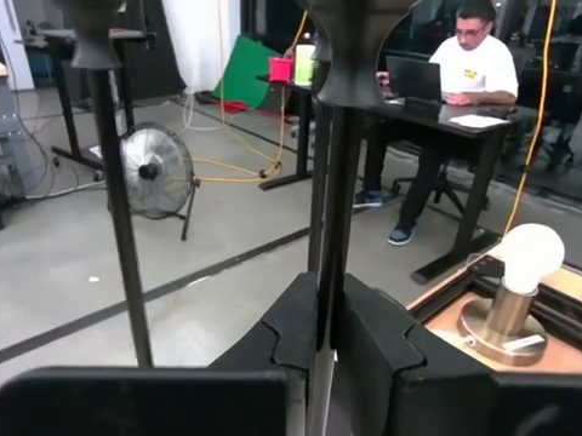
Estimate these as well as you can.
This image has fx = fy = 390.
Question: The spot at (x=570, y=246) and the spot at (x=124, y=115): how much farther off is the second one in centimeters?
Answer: 62 centimetres

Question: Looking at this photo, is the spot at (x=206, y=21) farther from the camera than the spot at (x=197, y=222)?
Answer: yes

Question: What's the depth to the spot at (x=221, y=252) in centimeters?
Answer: 212 centimetres

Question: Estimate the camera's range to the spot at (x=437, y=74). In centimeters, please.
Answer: 209 centimetres

